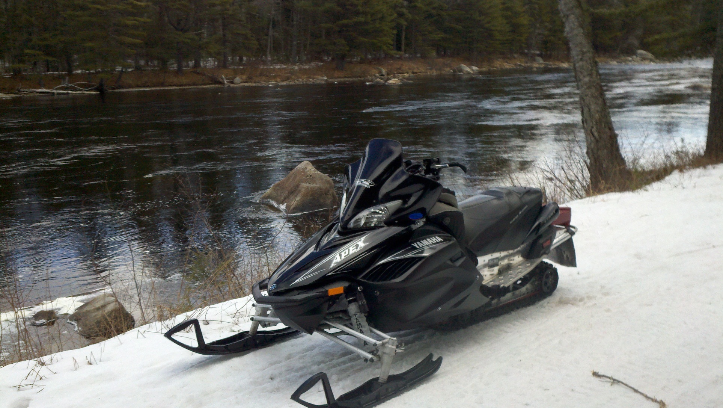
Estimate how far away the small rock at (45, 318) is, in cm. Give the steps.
Endpoints: (32, 318), (57, 317)
Real span ~ 23.3 cm
Span in the image = sqrt((57 - 32)**2 + (318 - 317)**2) = 25 px
Focal length ~ 730 px
Depth = focal length * real span / span in the image = 730 * 23.3 / 25 = 680.4 cm
